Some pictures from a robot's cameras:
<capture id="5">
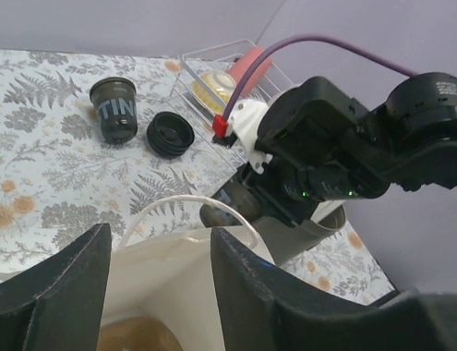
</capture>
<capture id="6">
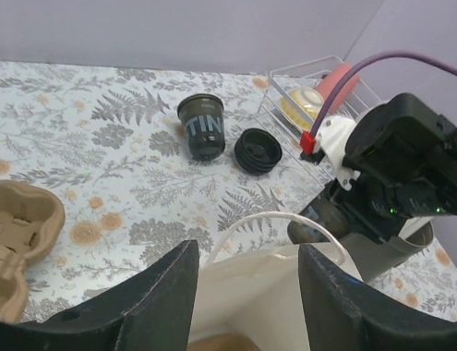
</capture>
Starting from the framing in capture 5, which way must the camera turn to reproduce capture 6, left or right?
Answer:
Left.
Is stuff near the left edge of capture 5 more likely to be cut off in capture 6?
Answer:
No.
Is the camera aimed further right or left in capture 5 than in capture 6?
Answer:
Right.
